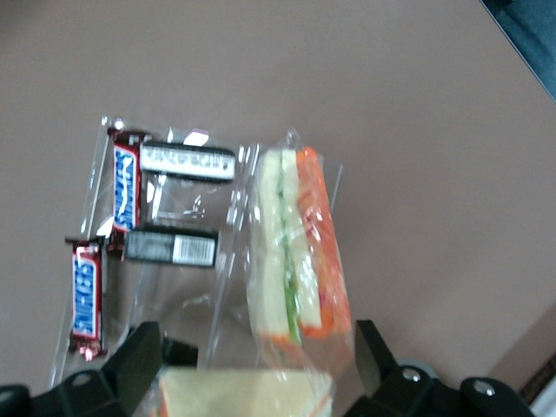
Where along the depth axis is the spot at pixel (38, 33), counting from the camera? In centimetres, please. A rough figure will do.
38 cm
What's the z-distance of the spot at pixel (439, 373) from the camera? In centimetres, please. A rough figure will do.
48 cm
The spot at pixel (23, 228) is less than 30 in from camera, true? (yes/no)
yes
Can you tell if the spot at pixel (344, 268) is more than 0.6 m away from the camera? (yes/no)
no
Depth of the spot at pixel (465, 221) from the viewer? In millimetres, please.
468 mm
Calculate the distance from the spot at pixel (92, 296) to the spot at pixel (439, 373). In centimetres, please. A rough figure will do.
47 cm
